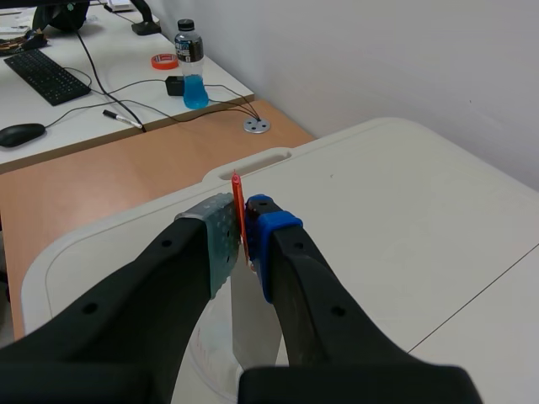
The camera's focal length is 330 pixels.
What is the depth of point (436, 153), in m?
0.465
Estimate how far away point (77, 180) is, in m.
0.716
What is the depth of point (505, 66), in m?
0.450
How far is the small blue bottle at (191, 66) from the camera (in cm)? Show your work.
Physical size ~ 22.5 cm
Opposite edges: (186, 19), (196, 108)
Size in the image = sqrt((196 - 186)**2 + (108 - 19)**2) = 90 px
Distance from the camera = focal length * physical size / size in the image = 330 * 22.5 / 90 = 82.5 cm
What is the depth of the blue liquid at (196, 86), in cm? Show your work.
Physical size ~ 9.2 cm
Opposite edges: (196, 75), (196, 108)
Size in the image = 108 - 75 = 33 px
Distance from the camera = focal length * physical size / size in the image = 330 * 9.2 / 33 = 92.0 cm
